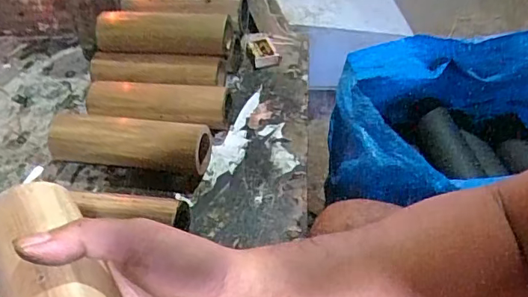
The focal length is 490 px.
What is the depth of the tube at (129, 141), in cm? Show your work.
Opposite edges: (48, 134), (210, 152)
Actual size ~ 18.6 cm
Size in the image = sqrt((210 - 48)**2 + (152 - 134)**2) = 163 px
Distance = focal length * actual size / size in the image = 490 * 18.6 / 163 = 55.9 cm
